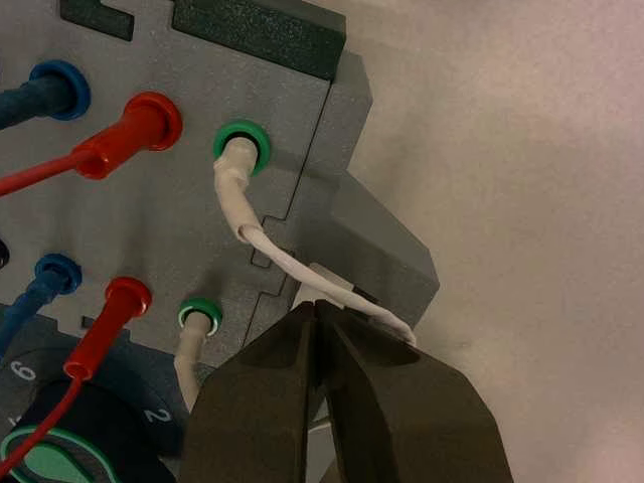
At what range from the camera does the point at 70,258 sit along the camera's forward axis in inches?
4.80

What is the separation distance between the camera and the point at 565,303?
0.194 m

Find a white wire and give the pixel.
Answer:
(271, 247)

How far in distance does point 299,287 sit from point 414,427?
5.9 centimetres

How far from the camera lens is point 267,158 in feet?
0.334

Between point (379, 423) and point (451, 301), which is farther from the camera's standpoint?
point (451, 301)

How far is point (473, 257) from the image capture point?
0.186 meters

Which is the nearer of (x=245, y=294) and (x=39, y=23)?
(x=39, y=23)

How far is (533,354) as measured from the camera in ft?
0.677

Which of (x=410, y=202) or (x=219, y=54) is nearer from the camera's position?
(x=219, y=54)

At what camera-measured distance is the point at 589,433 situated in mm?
227

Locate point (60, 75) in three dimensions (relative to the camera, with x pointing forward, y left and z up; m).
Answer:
(0.094, 0.060, 0.038)

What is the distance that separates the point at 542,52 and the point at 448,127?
0.039 m

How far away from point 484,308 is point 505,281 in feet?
0.052

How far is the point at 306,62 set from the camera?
9.3 cm

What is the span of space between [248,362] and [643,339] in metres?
0.194

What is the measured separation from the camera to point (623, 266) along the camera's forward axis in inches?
7.26

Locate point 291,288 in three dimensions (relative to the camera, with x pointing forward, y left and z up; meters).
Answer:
(0.122, 0.009, -0.013)
